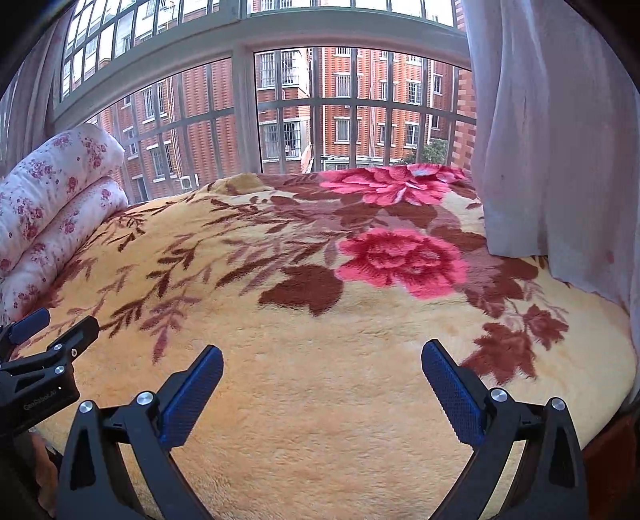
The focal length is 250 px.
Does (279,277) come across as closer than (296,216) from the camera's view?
Yes

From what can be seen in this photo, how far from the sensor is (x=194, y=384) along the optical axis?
0.082 metres

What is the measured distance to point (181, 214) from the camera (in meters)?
0.480

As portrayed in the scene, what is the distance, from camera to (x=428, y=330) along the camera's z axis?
0.243 meters

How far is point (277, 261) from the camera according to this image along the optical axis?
346 millimetres

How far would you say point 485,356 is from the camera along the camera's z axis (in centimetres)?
19.3

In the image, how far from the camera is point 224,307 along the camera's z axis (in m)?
0.278

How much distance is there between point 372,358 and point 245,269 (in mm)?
213

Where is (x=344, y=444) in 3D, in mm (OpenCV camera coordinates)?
(15, 116, 142)

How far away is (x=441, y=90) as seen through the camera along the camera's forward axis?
1.731 feet

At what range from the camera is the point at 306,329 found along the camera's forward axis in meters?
0.254

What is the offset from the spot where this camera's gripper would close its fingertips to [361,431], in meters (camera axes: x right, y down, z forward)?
(0.026, 0.073, 0.021)

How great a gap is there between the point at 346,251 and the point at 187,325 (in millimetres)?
241

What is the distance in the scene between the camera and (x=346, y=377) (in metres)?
0.197

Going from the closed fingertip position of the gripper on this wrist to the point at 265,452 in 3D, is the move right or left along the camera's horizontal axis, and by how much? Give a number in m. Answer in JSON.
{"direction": "left", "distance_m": 0.041}

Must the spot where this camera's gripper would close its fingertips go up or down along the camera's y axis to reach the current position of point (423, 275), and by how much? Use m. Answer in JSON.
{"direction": "up", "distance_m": 0.039}

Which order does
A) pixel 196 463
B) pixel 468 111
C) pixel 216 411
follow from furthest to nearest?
1. pixel 468 111
2. pixel 216 411
3. pixel 196 463

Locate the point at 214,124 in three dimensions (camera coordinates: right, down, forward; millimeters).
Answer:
(-338, -479, 606)

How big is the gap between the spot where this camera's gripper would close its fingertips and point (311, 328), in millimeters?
128

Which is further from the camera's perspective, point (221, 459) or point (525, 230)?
point (525, 230)

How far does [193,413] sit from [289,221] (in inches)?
15.75

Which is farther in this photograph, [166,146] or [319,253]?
[166,146]

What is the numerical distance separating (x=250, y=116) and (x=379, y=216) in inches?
16.44

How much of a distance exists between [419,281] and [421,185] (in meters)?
0.354

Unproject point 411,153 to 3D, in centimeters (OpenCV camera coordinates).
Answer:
(28.0, -39.2, 67.0)

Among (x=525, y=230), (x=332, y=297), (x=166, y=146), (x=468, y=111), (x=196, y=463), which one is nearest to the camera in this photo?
(x=196, y=463)

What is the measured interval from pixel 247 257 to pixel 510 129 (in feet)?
1.702
